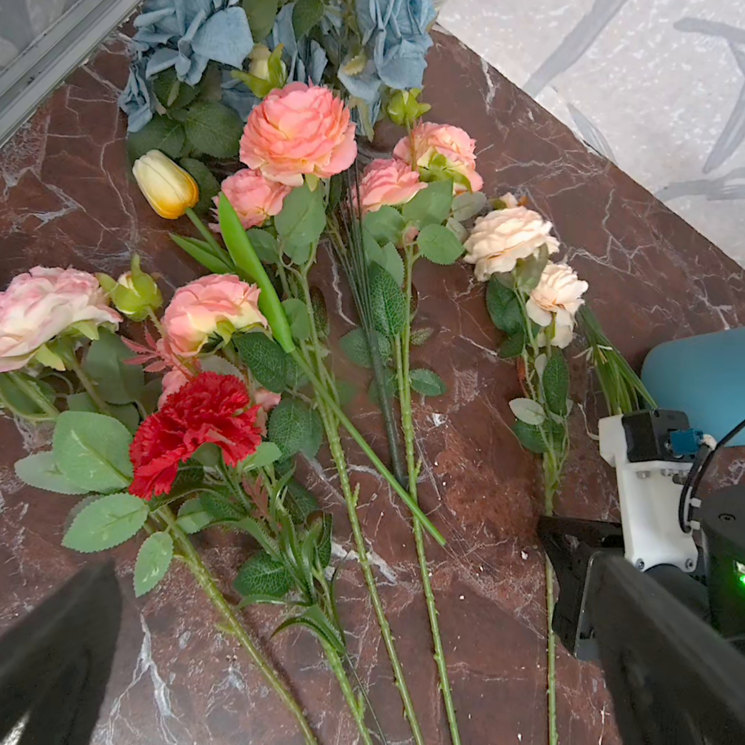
Q1. Suppose a sheet of paper hides the photo's right half. Would most of the red carnation be hidden?
A1. No

Q2. Which side of the frame should the arm head for if it wants to avoid the red carnation: right or left?
A2. Right

